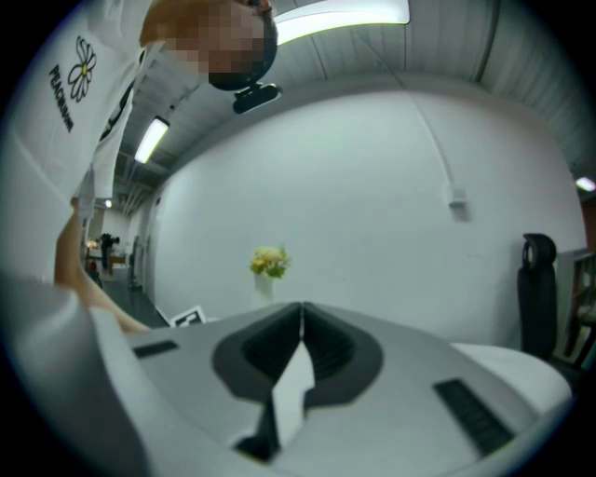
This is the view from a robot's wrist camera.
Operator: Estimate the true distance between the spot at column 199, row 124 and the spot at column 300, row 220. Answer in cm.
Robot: approximately 209.0 centimeters
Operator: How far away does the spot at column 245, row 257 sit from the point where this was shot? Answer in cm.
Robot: approximately 79.0 centimeters
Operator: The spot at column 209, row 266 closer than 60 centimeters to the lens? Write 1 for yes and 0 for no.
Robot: 0
